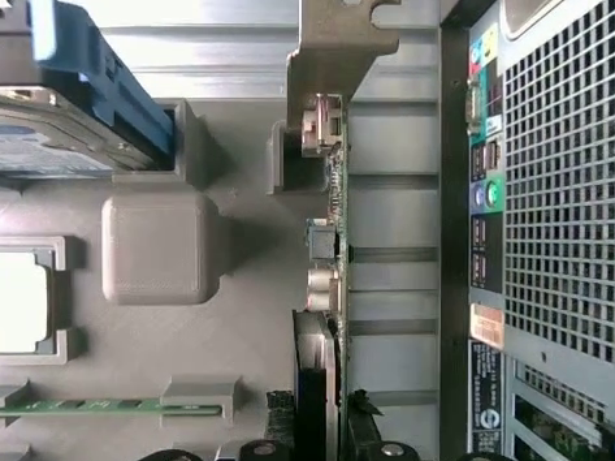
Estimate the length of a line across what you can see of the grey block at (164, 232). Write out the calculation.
Actual size ≈ 3.0 cm
Edge pixels: (164, 188), (164, 304)
Apparent size = 304 - 188 = 116 px
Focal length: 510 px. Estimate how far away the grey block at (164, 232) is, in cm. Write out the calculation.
Depth = focal length × actual size / apparent size = 510 × 3.0 / 116 = 13.2 cm
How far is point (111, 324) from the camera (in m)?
0.270
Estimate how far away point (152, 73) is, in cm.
27.4
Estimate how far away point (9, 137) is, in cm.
16.5
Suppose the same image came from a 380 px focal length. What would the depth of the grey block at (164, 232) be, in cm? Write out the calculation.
Depth = focal length × actual size / apparent size = 380 × 3.0 / 116 = 9.8 cm
